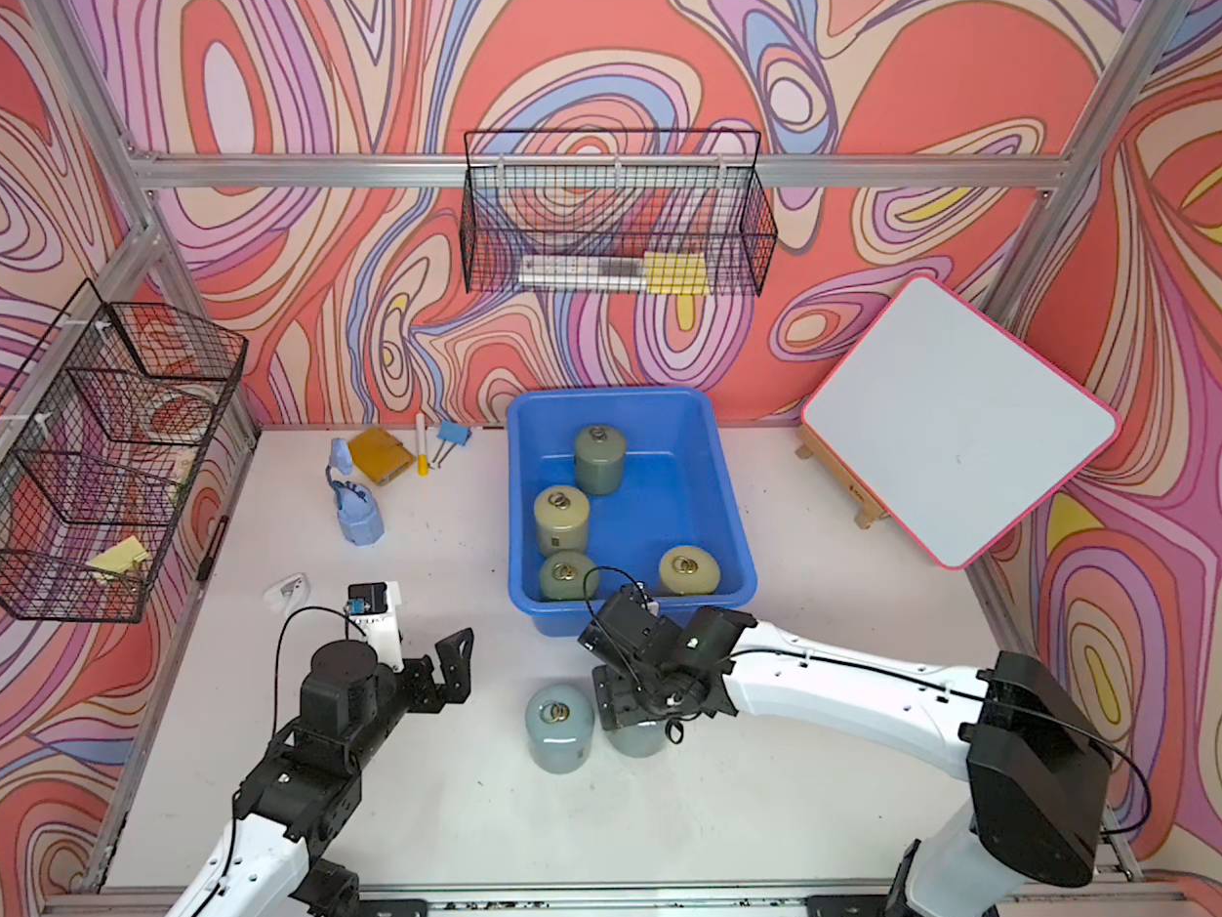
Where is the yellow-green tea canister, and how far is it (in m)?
(682, 570), 0.930 m
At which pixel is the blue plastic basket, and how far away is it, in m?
(675, 533), 1.069 m
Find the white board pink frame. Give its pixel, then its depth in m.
(946, 445), 0.988 m
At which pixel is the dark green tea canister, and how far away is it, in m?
(601, 449), 1.086 m
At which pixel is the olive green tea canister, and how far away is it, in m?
(561, 514), 0.999 m
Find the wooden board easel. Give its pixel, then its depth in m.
(869, 511), 1.059 m
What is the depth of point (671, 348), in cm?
115.8
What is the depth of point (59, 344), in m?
0.784
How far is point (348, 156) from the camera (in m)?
0.909
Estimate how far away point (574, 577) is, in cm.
92.2
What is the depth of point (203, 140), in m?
0.891
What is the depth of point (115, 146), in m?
0.863
